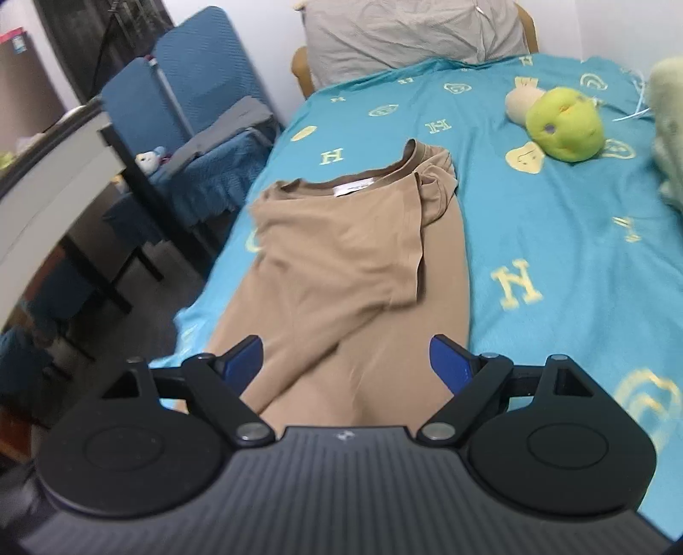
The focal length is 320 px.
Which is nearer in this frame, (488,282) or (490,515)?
(490,515)

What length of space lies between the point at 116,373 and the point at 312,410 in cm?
19.6

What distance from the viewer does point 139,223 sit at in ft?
3.573

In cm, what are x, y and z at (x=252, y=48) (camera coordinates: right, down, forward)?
(-37.3, -85.6, 99.4)

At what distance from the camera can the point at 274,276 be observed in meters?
0.356

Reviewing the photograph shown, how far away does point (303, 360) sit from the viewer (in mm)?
270

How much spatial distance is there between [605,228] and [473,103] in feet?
1.368

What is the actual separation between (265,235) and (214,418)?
1.181ft

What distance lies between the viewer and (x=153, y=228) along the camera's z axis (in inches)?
43.73

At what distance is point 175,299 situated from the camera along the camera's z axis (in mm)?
1182

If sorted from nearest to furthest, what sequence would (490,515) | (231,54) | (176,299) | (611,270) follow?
(490,515) → (611,270) → (231,54) → (176,299)

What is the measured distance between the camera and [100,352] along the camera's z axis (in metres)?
1.112

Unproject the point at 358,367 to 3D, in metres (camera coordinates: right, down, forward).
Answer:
(0.009, 0.081, 0.246)

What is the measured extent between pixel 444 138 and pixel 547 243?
288 millimetres

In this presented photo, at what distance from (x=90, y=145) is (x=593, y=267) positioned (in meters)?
0.913

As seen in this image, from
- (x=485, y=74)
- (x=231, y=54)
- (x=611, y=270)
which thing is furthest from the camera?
(x=231, y=54)

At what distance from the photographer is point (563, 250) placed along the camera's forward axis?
259mm

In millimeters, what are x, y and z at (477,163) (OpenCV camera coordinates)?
(184, -145, 405)

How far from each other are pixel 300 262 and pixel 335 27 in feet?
2.718

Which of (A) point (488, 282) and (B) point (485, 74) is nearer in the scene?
(A) point (488, 282)

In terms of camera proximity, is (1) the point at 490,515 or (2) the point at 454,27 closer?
(1) the point at 490,515

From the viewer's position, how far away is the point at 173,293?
121.1 centimetres

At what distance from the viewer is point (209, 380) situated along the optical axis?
3.02 inches
